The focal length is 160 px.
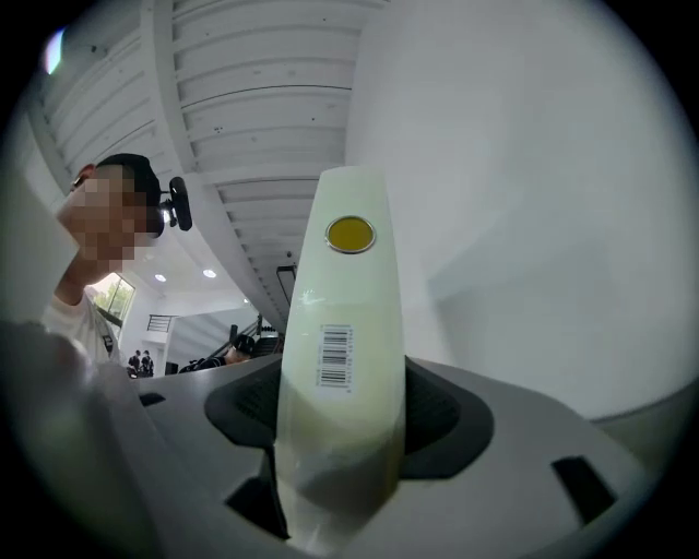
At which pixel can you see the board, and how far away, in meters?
(341, 317), 0.087 meters

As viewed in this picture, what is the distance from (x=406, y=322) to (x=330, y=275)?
377mm

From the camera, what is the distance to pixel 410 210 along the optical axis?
374 mm

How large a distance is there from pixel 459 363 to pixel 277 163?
4.796ft

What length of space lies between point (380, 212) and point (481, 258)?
192 mm

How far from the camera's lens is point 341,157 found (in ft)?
3.762

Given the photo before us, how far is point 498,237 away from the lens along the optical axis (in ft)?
0.554

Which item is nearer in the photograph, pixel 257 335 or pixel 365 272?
pixel 365 272

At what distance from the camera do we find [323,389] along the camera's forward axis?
0.072 m

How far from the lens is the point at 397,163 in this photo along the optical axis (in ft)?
1.336

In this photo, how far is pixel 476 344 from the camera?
204mm

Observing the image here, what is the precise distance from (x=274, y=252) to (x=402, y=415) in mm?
2335

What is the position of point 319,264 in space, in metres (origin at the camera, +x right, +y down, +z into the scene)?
(-0.018, -0.007, 0.099)

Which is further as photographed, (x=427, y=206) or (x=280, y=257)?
(x=280, y=257)

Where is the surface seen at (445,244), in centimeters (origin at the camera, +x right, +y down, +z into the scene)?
(17.5, -6.0, 27.3)

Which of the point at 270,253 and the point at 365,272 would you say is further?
the point at 270,253

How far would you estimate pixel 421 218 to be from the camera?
336 mm

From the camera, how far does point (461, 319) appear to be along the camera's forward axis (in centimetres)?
23.8
